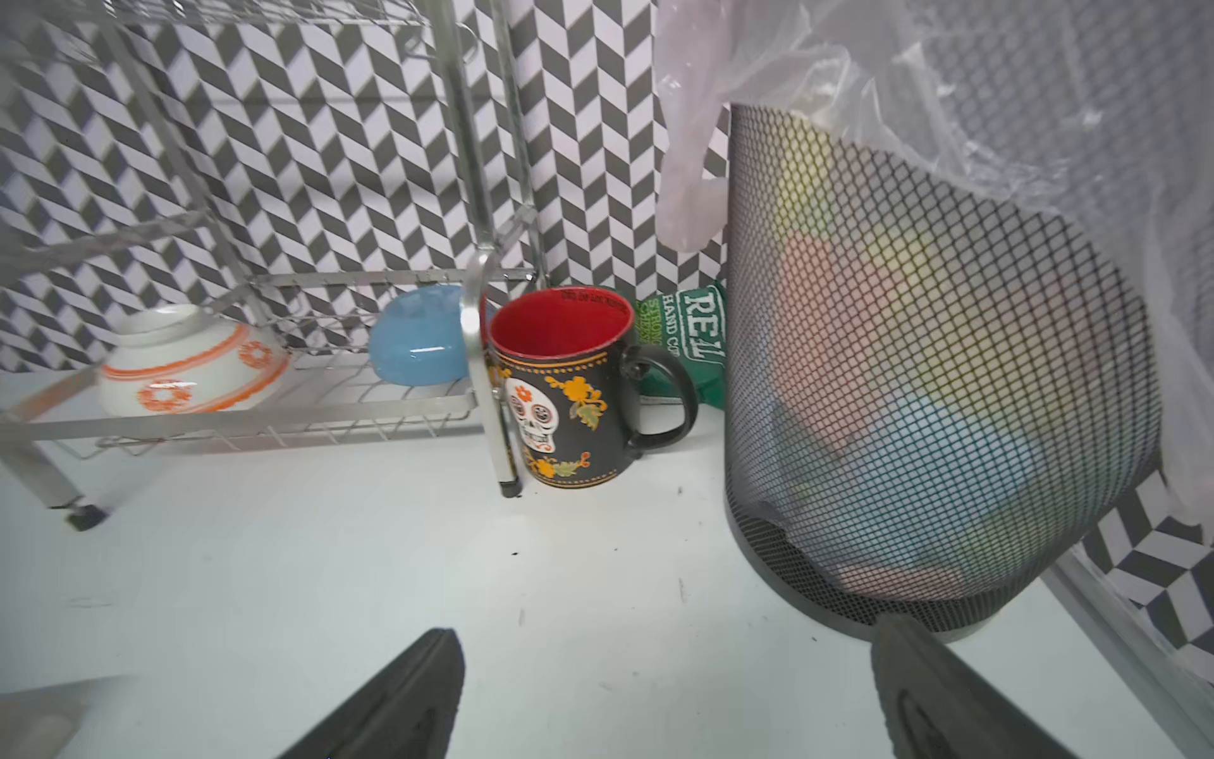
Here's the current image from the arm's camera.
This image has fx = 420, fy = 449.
Question: Would taping a card over the right half of the image leave the blue bowl at (419,354) mostly uncovered?
Answer: yes

Question: Which side of centre, right or left, is the only one the blue bowl at (419,354) is absent from?
Answer: right

